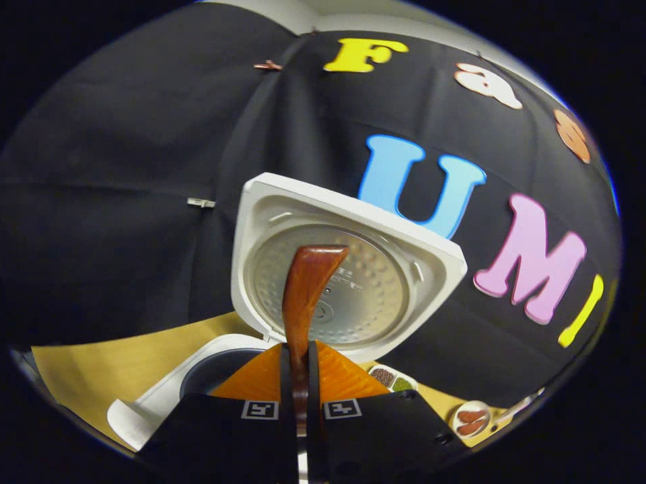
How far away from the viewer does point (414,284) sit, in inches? approximately 7 inches
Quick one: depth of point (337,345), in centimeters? approximately 24 centimeters
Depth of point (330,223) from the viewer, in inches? approximately 7 inches
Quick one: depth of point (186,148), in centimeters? approximately 55 centimeters
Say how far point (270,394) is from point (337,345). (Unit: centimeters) approximately 19 centimeters
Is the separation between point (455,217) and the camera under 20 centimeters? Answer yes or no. no
